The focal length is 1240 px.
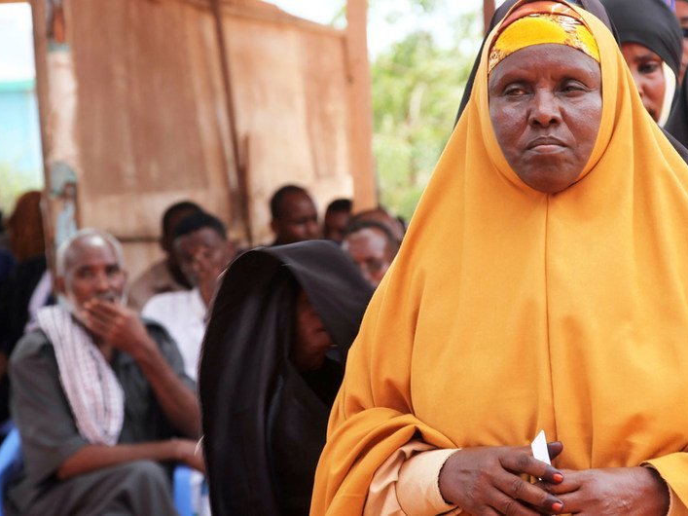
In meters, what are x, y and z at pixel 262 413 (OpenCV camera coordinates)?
(-0.20, 0.38, 3.02)

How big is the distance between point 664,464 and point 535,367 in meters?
0.28

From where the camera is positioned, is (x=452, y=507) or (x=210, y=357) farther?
(x=210, y=357)

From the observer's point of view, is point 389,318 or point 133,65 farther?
point 133,65

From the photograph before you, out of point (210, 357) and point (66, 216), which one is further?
point (66, 216)

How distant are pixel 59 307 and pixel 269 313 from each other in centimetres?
224

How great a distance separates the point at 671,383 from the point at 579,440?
0.19 meters

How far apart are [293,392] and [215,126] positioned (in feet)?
18.4

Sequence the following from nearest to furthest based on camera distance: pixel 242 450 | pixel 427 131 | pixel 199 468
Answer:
pixel 242 450, pixel 199 468, pixel 427 131

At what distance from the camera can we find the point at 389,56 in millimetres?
15354

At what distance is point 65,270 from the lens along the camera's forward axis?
198 inches

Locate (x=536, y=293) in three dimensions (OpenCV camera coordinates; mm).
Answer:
(349, 64, 2244)

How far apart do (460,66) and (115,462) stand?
10.9m

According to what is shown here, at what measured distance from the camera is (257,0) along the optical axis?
8.84 meters

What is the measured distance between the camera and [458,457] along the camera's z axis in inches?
88.3

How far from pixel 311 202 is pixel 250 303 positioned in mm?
4370

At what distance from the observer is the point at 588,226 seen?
2.28 metres

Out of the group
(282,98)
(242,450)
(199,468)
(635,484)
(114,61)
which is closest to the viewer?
(635,484)

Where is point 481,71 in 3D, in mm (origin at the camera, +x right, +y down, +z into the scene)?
(265, -360, 2396)

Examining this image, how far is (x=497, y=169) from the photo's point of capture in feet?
7.83

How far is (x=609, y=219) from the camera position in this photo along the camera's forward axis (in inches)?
89.4

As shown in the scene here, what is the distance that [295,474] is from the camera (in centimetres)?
304

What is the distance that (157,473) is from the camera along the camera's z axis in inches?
186
